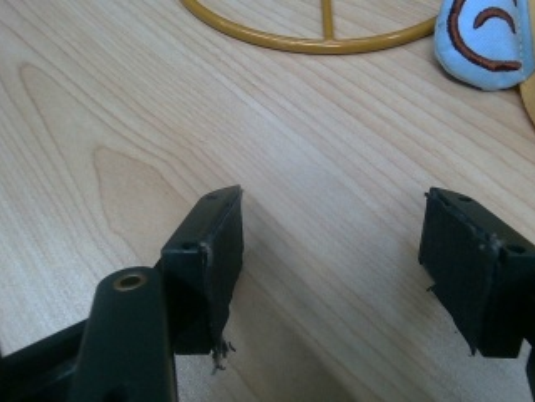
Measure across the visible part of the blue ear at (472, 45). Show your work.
Real size ≈ 3.4 cm
Edges: (435, 45), (532, 45)
Apparent size = 532 − 435 = 97 px
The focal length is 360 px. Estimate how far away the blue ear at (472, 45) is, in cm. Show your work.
Distance from the camera = focal length × real size ÷ apparent size = 360 × 3.4 ÷ 97 = 12.6 cm
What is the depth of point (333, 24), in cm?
15.9
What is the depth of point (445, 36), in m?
0.135
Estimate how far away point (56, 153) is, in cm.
12.7
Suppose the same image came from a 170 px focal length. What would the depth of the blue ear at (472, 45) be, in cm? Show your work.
Distance from the camera = focal length × real size ÷ apparent size = 170 × 3.4 ÷ 97 = 6.0 cm
